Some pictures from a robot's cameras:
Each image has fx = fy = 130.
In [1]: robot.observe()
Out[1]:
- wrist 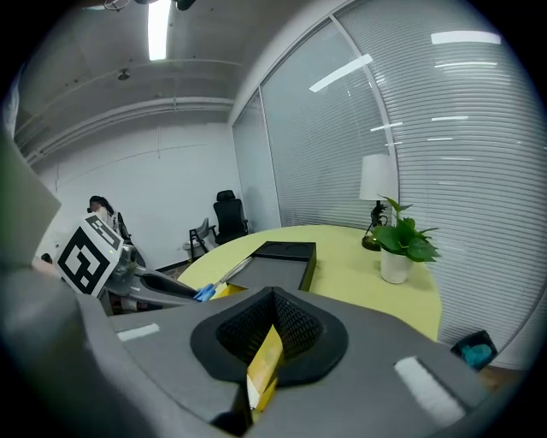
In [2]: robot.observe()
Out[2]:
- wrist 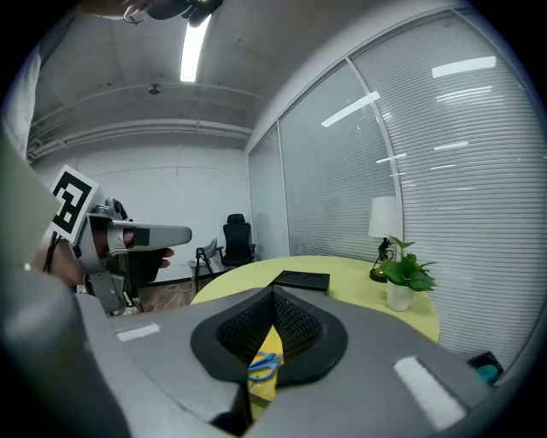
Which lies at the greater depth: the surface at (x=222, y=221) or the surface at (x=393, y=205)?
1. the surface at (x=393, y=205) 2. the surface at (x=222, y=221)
2. the surface at (x=222, y=221)
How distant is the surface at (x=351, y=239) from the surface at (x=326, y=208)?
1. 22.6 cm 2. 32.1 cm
2. 32.1 cm
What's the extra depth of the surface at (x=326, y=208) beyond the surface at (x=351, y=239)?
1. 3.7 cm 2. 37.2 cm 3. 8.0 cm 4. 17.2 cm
4. 17.2 cm
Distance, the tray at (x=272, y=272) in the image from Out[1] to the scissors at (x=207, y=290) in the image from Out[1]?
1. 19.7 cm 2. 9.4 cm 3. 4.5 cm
1. 19.7 cm
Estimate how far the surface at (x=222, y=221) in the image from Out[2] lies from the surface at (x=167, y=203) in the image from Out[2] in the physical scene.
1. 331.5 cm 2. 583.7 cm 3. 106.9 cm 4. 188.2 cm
3. 106.9 cm
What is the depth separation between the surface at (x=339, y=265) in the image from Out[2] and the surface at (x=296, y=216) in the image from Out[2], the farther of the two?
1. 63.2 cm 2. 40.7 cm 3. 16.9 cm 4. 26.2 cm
1. 63.2 cm
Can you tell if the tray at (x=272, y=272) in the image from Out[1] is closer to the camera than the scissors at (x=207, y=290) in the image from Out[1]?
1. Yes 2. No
2. No
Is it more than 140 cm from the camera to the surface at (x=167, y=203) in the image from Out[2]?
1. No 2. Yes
2. Yes
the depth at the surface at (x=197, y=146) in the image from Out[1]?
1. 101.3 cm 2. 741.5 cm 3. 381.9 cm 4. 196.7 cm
4. 196.7 cm
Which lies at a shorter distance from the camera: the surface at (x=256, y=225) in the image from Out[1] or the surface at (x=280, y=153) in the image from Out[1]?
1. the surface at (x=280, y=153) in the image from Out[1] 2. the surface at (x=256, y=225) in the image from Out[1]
1. the surface at (x=280, y=153) in the image from Out[1]
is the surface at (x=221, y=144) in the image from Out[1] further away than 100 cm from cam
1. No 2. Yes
2. Yes
